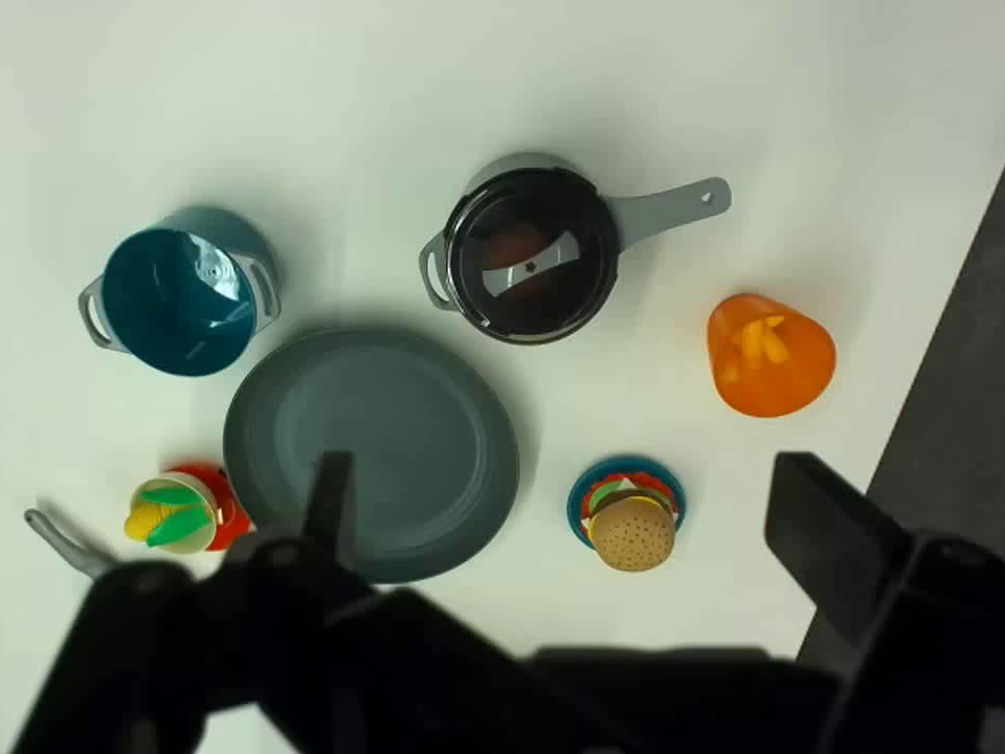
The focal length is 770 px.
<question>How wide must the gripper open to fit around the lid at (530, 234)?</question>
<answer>11.1 cm</answer>
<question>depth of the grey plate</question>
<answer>64.9 cm</answer>
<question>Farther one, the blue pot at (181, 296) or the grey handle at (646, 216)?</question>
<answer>the blue pot</answer>
